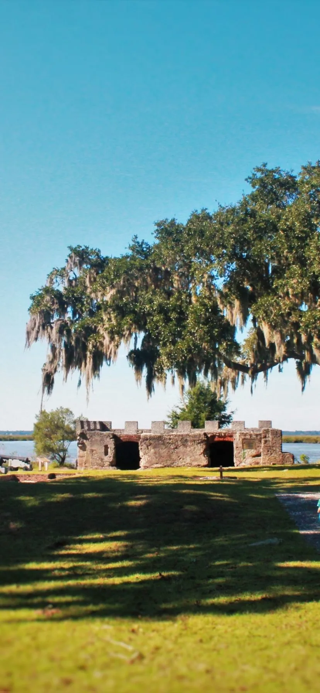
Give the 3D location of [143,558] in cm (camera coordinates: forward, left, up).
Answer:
(855, 25, -310)

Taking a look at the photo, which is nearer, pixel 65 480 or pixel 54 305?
pixel 65 480

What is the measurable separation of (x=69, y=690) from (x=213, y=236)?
74.6ft

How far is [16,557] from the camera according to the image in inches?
313

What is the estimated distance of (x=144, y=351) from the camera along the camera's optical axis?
90.3 ft

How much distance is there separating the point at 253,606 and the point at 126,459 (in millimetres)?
32074

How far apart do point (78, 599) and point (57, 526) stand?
448 centimetres

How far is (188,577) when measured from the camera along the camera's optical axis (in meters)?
7.56

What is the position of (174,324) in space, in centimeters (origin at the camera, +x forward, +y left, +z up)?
(2439, -62, 91)

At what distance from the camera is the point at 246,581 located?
7.49 meters

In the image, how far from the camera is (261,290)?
25219 millimetres

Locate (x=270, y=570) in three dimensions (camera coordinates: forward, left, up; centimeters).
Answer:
(807, -153, -309)

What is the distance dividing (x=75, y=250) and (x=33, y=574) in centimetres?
2623

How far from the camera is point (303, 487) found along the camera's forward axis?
18781mm

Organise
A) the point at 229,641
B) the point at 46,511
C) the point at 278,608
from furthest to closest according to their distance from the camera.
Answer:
1. the point at 46,511
2. the point at 278,608
3. the point at 229,641

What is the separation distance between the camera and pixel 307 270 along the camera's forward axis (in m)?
22.6

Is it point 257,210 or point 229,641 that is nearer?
point 229,641

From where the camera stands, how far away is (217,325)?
24219 mm

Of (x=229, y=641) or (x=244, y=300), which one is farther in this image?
(x=244, y=300)

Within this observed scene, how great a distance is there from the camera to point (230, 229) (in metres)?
24.5

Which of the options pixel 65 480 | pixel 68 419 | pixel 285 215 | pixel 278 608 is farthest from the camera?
pixel 68 419

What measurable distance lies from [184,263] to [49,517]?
1769 centimetres

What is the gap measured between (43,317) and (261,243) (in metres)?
12.1
